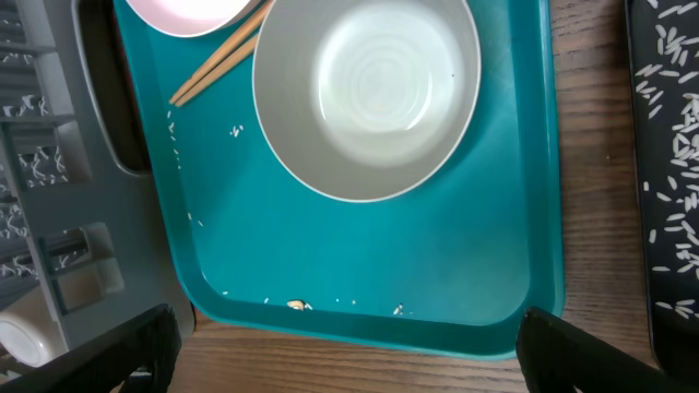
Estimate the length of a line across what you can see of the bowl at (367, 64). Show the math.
Real size ≈ 12.4 cm
Opposite edges: (255, 100), (475, 100)
Apparent size = 475 − 255 = 220 px
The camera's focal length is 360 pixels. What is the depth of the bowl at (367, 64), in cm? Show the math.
Distance = focal length × real size ÷ apparent size = 360 × 12.4 ÷ 220 = 20.3 cm
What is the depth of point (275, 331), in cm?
27.7
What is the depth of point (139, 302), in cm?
30.6
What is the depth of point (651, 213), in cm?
16.6
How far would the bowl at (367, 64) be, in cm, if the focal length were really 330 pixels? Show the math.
Distance = focal length × real size ÷ apparent size = 330 × 12.4 ÷ 220 = 18.6 cm
